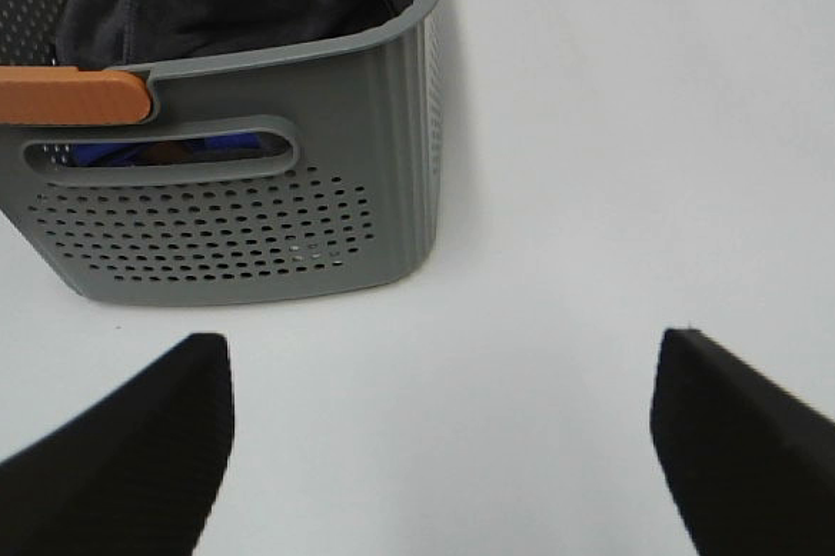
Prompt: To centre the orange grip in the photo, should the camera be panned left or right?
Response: left

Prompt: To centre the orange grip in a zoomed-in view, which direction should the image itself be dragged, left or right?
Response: right

